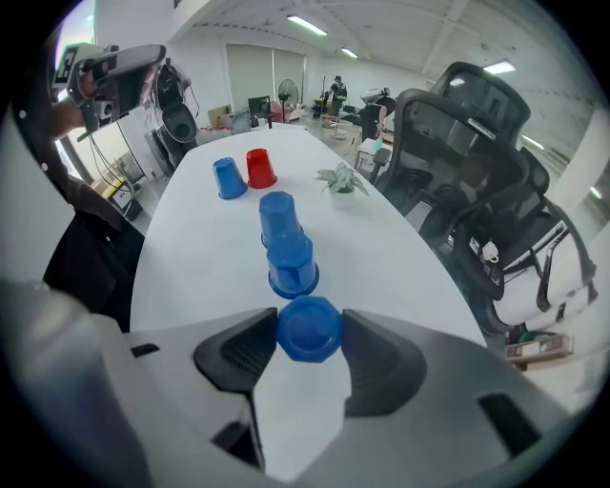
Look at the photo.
What's the straight distance from the small green plant located at 338,177 over to the surface at 325,334, in m? No need to be exact.
Answer:
0.24 m.
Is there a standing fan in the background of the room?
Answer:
Yes, there is.
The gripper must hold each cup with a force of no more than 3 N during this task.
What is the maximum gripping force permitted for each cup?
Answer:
The maximum permitted gripping force is 3 N.
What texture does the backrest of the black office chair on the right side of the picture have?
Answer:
A see-through mesh
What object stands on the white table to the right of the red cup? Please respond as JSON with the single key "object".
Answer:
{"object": "potted plant"}
Checking: how far is the small green plant located at 338,177 from my camera right now, in m? No need to be exact.
Answer:
0.25 m.
